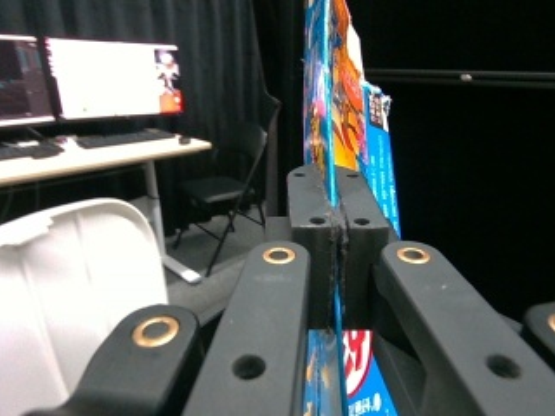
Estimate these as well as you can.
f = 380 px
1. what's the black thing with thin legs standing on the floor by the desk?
It's a black folding chair.
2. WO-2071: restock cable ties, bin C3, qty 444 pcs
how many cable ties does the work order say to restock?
444 pcs
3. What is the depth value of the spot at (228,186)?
It's roughly 88.0in from the lens.
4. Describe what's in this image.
A dark gripper is holding a colorful, mostly blue and orange package upright, with a white plastic piece at lower left and a desk with monitors and a chair in front of dark curtains behind.
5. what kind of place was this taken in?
Indoor workspace with dark curtains
